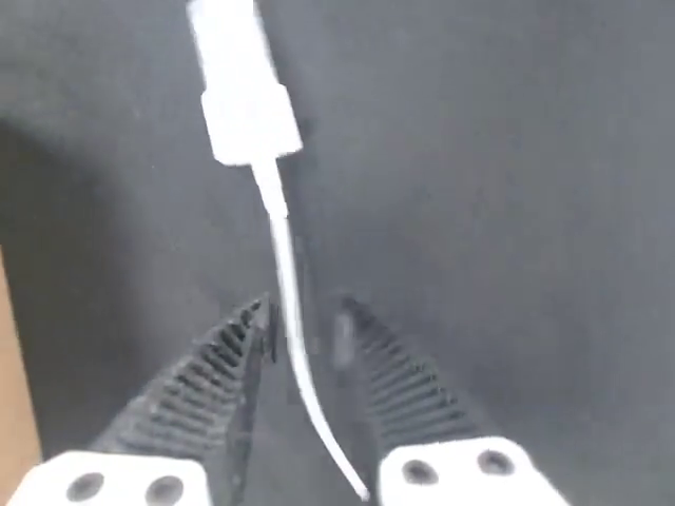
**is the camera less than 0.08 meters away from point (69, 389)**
no

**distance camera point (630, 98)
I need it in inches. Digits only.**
6.5

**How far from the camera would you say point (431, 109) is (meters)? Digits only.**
0.156

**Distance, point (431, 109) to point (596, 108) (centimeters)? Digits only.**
5.8

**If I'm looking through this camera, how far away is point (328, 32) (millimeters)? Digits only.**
149

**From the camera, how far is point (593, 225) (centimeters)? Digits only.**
16.8

